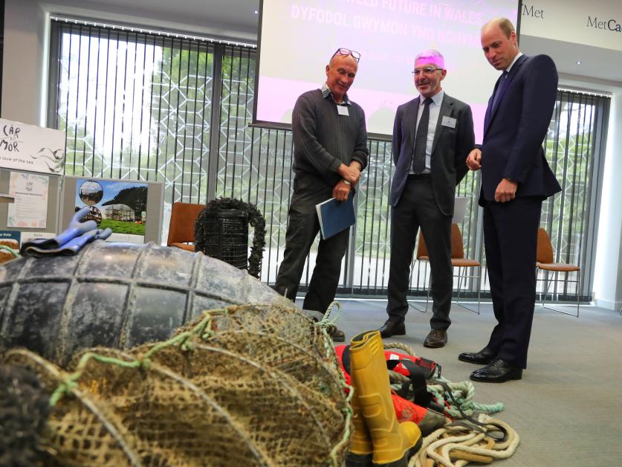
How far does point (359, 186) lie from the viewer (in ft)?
17.2

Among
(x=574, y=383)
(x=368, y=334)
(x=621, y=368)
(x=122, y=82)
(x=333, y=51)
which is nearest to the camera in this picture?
(x=368, y=334)

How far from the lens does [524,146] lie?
2.10 meters

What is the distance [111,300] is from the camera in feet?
2.78

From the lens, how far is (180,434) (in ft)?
2.01

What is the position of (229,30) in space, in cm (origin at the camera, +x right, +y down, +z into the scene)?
(-79, -199, 477)

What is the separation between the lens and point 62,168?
2.95m

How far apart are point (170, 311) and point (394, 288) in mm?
2144

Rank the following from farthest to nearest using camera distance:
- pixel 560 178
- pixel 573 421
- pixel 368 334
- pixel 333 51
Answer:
pixel 560 178
pixel 333 51
pixel 573 421
pixel 368 334

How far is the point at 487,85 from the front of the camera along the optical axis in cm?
419

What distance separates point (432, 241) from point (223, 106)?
3018 mm

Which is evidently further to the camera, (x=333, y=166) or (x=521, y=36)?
(x=521, y=36)

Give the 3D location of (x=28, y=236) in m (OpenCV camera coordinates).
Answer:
(-1.64, 0.02, 2.83)

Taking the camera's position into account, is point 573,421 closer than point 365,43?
Yes

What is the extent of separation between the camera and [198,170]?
4.92 meters

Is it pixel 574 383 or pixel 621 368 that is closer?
pixel 574 383

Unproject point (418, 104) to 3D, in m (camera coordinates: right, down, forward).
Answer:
(0.64, -0.77, 2.88)

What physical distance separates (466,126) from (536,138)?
0.73 m

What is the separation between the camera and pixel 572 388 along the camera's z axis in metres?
2.20

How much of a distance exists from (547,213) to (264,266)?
3.45m

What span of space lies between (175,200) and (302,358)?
4.30 metres

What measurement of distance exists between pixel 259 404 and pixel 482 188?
6.31 ft

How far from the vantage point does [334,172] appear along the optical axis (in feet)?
8.63
